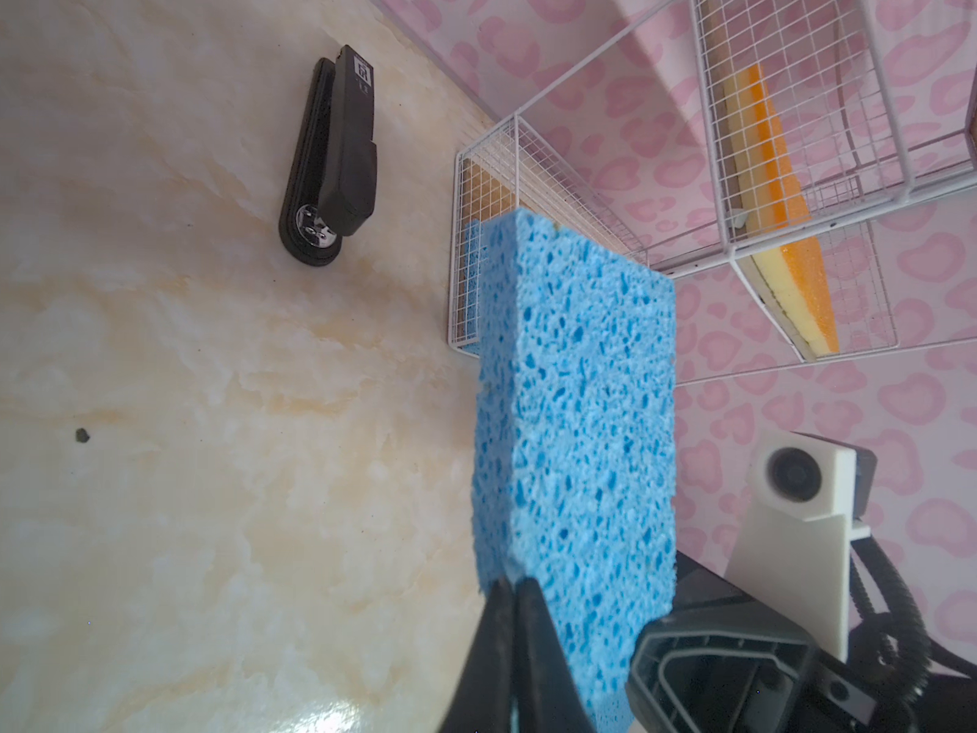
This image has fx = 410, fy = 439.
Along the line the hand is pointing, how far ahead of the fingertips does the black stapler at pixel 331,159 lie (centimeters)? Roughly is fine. About 23 cm
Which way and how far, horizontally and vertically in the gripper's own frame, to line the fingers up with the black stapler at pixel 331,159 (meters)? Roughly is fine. 0.11 m to the left, then 0.08 m up
